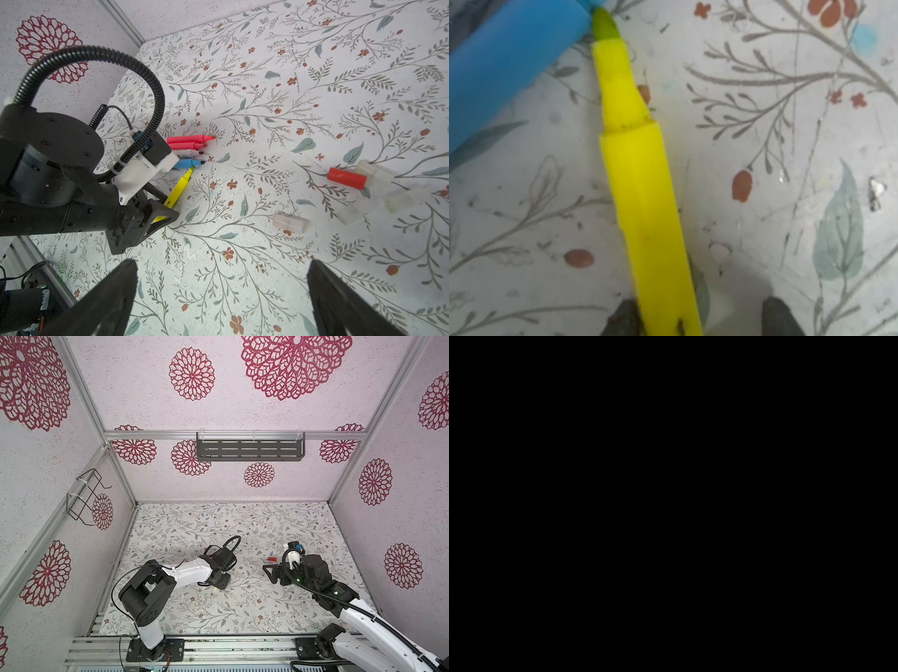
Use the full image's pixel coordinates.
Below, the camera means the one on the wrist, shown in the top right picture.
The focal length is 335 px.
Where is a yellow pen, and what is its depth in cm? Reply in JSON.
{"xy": [649, 204], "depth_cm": 8.0}
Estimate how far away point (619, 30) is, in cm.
8.4
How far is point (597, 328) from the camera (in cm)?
9.8
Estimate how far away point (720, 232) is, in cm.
9.3
